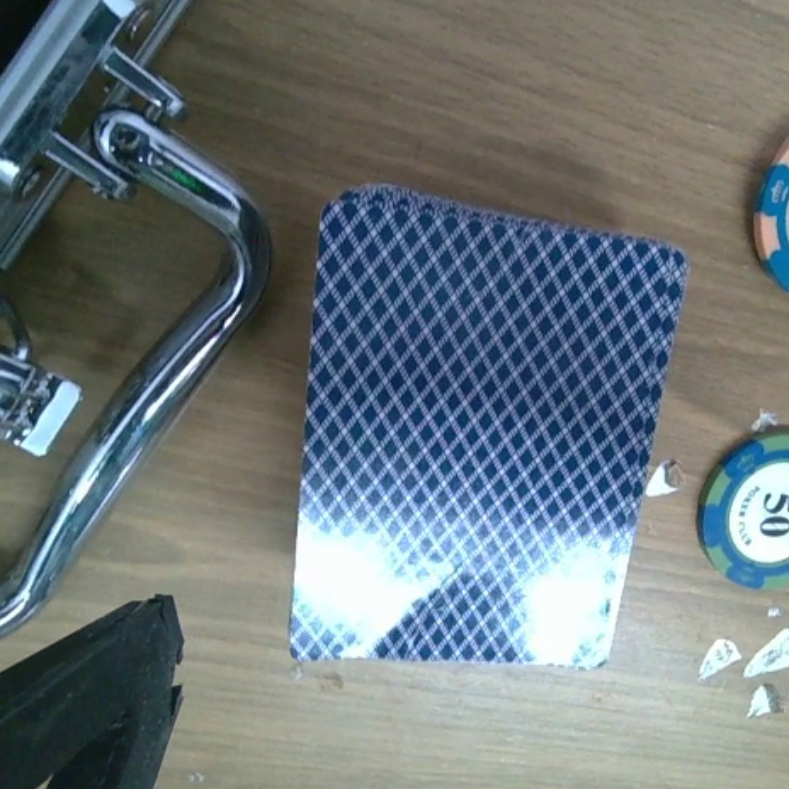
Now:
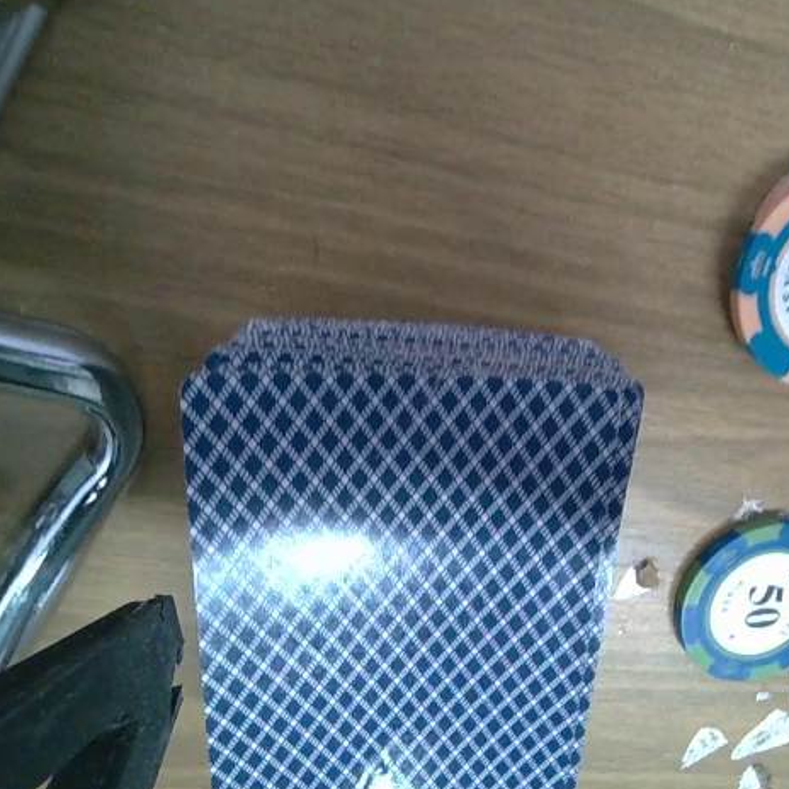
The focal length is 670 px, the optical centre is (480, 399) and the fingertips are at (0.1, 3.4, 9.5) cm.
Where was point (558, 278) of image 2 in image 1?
[612, 192]
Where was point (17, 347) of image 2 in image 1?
[193, 164]
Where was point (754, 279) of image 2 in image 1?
[774, 203]
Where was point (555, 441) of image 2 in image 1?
[615, 295]
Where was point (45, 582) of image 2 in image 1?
[159, 411]
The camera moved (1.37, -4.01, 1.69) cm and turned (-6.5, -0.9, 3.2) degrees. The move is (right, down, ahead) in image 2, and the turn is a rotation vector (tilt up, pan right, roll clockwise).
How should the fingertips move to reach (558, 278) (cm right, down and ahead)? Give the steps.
Match in image 1: (612, 192)
Lens distortion: small
Without the rotation = (612, 192) rotated by (6.5, 0.9, -3.2) degrees = (615, 97)
Shift in y = 97 - 278 = -181 px
Pixels from centre = 97 - 399 = -302 px
Depth = (focal length * move down - pixels from centre * move ahead) / shift = (670 * (-4.01) - (-302) * 1.69) / (-181) = (-2686.7 - (-510.38)) / (-181) = -2176.32 / (-181) = 12.0 cm
Right of the camera = (x - centre x) * depth / focal length = (558 - 480) * 12.0 / 670 = 1.4 cm
Down from the camera = (y - centre y) * depth / focal length = (278 - 399) * 12.0 / 670 = -2.2 cm
From the fingertips = (right, down, depth) - fingertips = (1.4, -2.2, 12.0) - (0.1, 3.4, 9.5) = (1.3, -5.6, 2.5) cm
Between the fingers? no
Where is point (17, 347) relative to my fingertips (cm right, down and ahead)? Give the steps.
Match in image 1: (193, 164)
Lens distortion: small
Without the rotation = (193, 164) rotated by (6.5, 0.9, -3.2) degrees = (177, 94)
Shift in y = 94 - 347 = -253 px
Pixels from centre = 94 - 399 = -305 px
Depth = (focal length * move down - pixels from centre * move ahead) / shift = (670 * (-4.01) - (-305) * 1.69) / (-253) = (-2686.7 - (-515.45)) / (-253) = -2171.25 / (-253) = 8.6 cm
Right of the camera = (x - centre x) * depth / focal length = (17 - 480) * 8.6 / 670 = -5.9 cm
Down from the camera = (y - centre y) * depth / focal length = (347 - 399) * 8.6 / 670 = -0.7 cm
From the fingertips = (right, down, depth) - fingertips = (-5.9, -0.7, 8.6) - (0.1, 3.4, 9.5) = (-6.0, -4.1, -0.9) cm
Between the fingers? no
